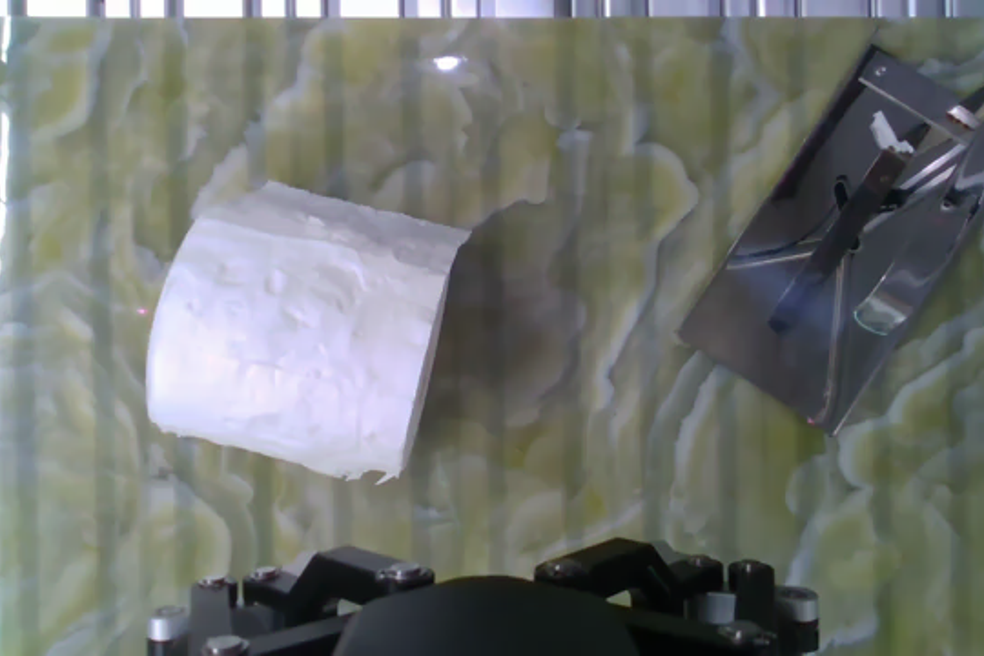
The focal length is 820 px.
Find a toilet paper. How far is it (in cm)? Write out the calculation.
Position in the image: (301, 303)
Edges: (163, 290), (430, 361)
Size in pixels = √((430 − 163)² + (361 − 290)²) = 276 px
Actual size ≈ 11.0 cm
Distance from the camera = focal length × actual size / size in pixels = 820 × 11.0 / 276 = 32.7 cm
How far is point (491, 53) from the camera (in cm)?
42.7
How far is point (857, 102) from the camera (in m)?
0.426
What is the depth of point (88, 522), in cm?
42.3
